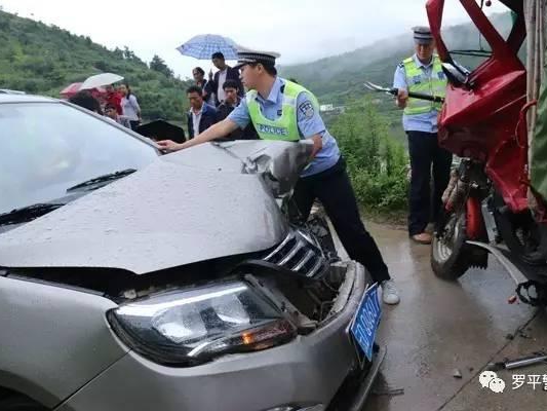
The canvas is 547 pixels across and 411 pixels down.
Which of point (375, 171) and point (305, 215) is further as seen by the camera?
point (375, 171)

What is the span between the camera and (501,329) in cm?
336

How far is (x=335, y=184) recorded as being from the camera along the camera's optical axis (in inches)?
146

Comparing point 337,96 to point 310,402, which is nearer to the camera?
point 310,402

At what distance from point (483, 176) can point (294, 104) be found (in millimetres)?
1371

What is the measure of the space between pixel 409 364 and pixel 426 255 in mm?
1850

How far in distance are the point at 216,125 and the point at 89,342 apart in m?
2.38

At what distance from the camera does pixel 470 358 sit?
3085mm

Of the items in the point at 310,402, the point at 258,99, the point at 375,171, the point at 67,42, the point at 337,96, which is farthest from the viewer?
the point at 67,42

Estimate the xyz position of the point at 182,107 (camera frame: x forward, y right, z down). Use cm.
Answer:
(3496, -544, -584)

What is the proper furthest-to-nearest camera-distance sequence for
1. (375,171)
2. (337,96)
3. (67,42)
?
(67,42), (337,96), (375,171)

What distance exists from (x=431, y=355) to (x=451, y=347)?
135mm

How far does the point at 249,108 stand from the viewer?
3726mm

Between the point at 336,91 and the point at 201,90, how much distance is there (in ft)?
11.4

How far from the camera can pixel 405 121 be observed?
16.3 ft

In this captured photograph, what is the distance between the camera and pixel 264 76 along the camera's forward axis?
140 inches

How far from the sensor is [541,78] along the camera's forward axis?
108 inches

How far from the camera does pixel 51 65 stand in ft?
136

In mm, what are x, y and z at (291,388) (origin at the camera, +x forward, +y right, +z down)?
(1735, 55, 543)

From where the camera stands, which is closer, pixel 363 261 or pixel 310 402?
pixel 310 402

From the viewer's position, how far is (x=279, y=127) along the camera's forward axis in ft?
11.8

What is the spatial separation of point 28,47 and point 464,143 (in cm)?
5040

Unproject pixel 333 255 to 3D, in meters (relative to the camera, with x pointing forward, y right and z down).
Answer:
(2.90, 0.30, 0.25)
